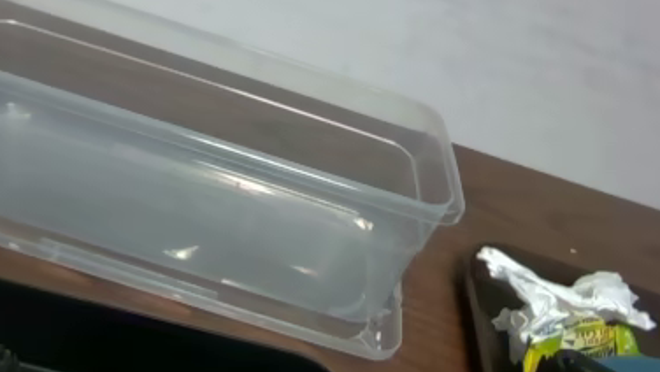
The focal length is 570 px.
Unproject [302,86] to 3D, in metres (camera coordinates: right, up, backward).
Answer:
(-0.019, 0.067, -0.385)

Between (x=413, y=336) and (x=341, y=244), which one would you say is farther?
(x=413, y=336)

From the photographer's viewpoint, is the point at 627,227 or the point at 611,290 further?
the point at 627,227

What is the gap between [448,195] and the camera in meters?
0.307

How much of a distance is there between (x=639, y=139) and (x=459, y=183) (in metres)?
0.420

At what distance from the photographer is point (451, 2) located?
1.860 feet

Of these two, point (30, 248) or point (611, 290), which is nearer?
point (30, 248)

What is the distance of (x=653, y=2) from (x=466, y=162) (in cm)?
22.9

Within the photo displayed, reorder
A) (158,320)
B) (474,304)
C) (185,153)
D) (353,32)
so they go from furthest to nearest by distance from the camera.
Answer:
(353,32) > (474,304) > (185,153) > (158,320)

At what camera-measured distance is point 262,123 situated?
0.399 metres

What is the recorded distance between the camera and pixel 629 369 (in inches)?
13.01

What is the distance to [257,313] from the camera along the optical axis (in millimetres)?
328

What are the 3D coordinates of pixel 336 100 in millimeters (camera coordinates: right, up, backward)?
(3, 57, -385)

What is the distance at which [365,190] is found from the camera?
0.930 ft

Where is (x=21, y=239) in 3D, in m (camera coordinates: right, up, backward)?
(-0.176, -0.031, -0.311)

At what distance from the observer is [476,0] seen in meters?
0.567

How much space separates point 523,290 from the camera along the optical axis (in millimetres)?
365

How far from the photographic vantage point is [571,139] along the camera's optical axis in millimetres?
642

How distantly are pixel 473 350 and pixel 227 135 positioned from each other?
0.713ft

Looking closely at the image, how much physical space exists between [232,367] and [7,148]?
16.6 centimetres

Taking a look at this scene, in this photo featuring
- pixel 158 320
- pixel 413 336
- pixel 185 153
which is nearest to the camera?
pixel 158 320

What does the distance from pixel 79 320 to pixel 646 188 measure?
635mm

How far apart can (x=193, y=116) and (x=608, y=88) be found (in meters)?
0.441
